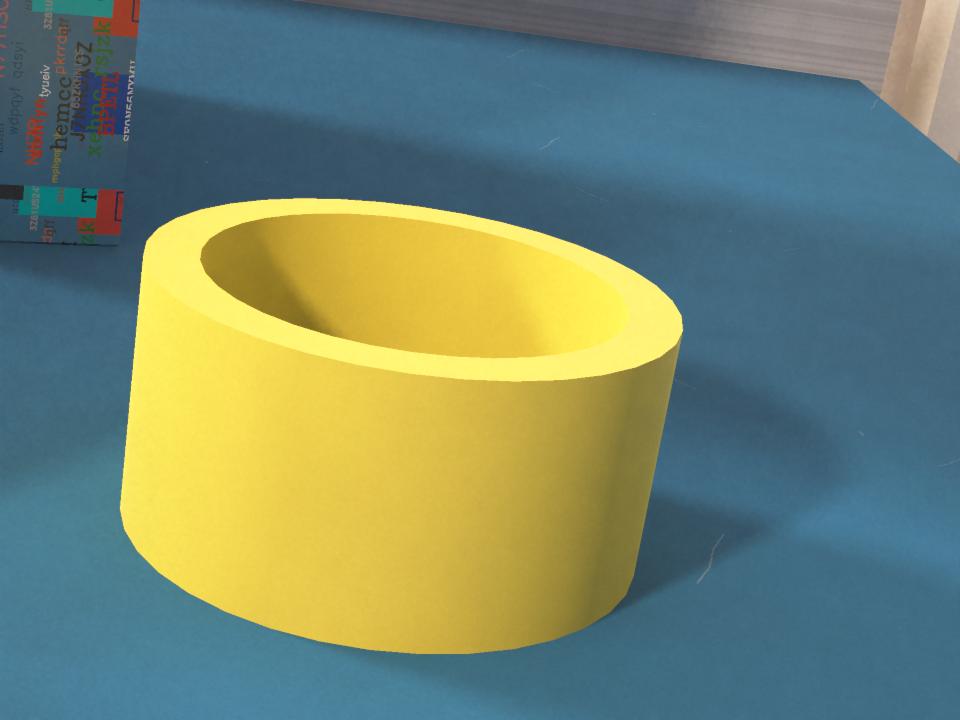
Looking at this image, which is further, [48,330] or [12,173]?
[12,173]

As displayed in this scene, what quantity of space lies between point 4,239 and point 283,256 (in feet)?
0.440

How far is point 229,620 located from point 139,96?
14.28 inches

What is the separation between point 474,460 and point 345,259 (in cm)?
8.5

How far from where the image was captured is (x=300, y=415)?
28.3cm

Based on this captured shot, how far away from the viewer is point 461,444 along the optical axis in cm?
28.3

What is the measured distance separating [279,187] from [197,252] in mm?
229

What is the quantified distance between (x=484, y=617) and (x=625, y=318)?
6.3 cm

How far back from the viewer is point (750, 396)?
1.427ft

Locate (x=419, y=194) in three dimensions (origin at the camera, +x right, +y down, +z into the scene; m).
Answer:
(-0.019, -0.051, 0.561)

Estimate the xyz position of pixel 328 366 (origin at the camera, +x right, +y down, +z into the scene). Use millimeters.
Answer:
(-23, 1, 280)

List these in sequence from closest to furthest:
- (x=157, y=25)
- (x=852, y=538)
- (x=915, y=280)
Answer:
(x=852, y=538) → (x=915, y=280) → (x=157, y=25)

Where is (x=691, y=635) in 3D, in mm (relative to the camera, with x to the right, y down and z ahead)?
(37, 48, 316)

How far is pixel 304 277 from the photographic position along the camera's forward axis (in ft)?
1.167

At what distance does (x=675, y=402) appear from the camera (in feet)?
1.389

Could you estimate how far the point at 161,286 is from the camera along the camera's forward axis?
29.9 centimetres

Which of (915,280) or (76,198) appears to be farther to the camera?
(915,280)

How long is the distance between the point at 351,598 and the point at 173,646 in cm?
2.9

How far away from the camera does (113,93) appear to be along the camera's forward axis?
0.453 metres

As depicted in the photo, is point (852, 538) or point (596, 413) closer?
point (596, 413)

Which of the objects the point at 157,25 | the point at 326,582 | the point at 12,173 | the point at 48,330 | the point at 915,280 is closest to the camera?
the point at 326,582

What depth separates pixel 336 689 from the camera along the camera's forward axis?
28.2cm

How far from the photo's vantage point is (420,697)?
28.3 cm
